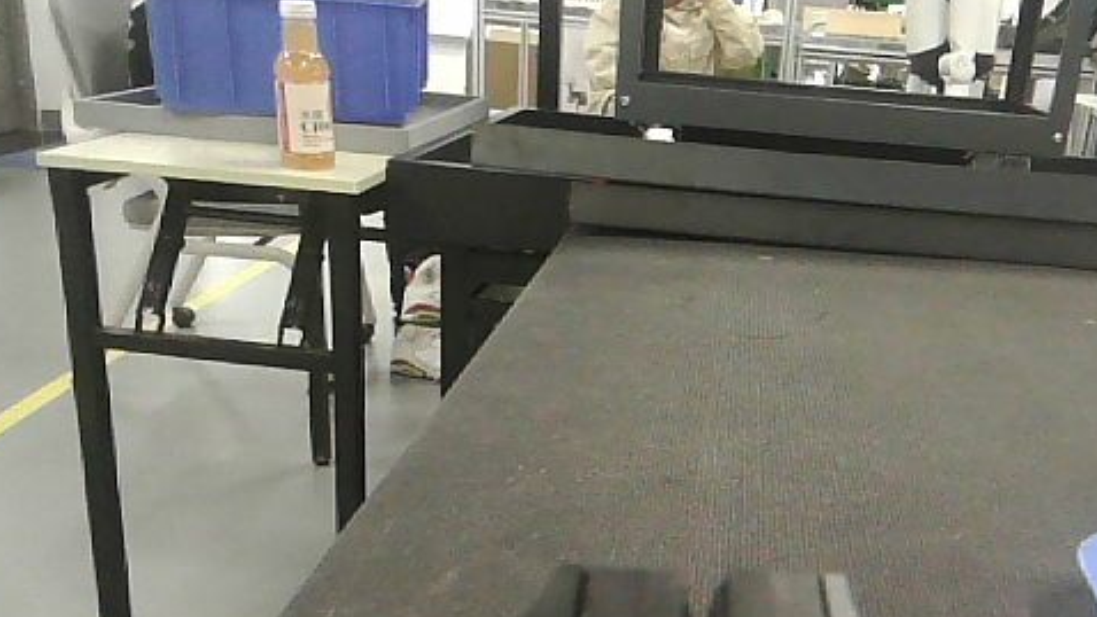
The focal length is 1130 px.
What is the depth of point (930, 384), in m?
0.692
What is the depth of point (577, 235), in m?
1.020
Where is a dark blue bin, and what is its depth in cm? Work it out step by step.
Pixel: (221, 40)
Endpoints: (153, 37), (428, 54)
Apparent size = sqrt((428 - 153)^2 + (54 - 37)^2) = 276 px
Physical size ≈ 32.5 cm
Depth = focal length * physical size / apparent size = 1130 * 32.5 / 276 = 133.1 cm
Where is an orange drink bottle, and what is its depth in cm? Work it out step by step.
Pixel: (308, 79)
Endpoints: (300, 0), (307, 167)
Apparent size = sqrt((307 - 300)^2 + (167 - 0)^2) = 167 px
Physical size ≈ 18.1 cm
Depth = focal length * physical size / apparent size = 1130 * 18.1 / 167 = 122.5 cm
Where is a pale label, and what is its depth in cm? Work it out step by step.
Pixel: (308, 131)
Endpoints: (304, 84), (310, 152)
Apparent size = sqrt((310 - 304)^2 + (152 - 84)^2) = 68 px
Physical size ≈ 7.5 cm
Depth = focal length * physical size / apparent size = 1130 * 7.5 / 68 = 124.6 cm
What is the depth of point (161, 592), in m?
1.962
